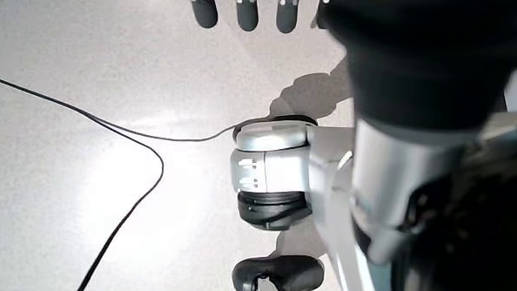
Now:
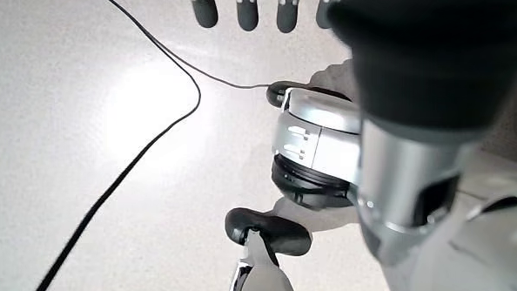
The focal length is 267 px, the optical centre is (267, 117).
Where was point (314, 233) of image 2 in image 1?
[322, 259]
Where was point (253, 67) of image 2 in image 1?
[213, 118]
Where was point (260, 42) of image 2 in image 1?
[213, 92]
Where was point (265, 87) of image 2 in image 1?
[230, 132]
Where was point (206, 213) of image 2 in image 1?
[211, 279]
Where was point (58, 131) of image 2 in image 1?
[33, 250]
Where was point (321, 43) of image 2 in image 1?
[268, 76]
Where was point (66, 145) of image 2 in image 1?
[44, 261]
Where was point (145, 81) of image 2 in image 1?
[110, 167]
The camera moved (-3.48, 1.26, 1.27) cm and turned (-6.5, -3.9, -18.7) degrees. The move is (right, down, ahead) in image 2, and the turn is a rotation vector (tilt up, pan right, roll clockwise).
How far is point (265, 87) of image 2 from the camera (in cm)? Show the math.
In image 1: (230, 132)
Lens distortion: small
With the camera's turn undone = (230, 132) rotated by (6.5, 3.9, 18.7) degrees = (250, 93)
Disparity in x = 250 - 265 = -15 px
Pixels from centre = 250 - 267 = -17 px
Depth = (focal length * move right - pixels from centre * move ahead) / disparity = (267 * (-3.48) - (-17) * 1.27) / (-15) = (-929.16 - (-21.59)) / (-15) = -907.57 / (-15) = 60.5 cm
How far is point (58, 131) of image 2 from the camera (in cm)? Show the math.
In image 1: (33, 250)
Lens distortion: small
With the camera's turn undone = (33, 250) rotated by (6.5, 3.9, 18.7) degrees = (47, 138)
Disparity in x = 47 - 58 = -11 px
Pixels from centre = 47 - 267 = -220 px
Depth = (focal length * move right - pixels from centre * move ahead) / disparity = (267 * (-3.48) - (-220) * 1.27) / (-11) = (-929.16 - (-279.4)) / (-11) = -649.76 / (-11) = 59.1 cm
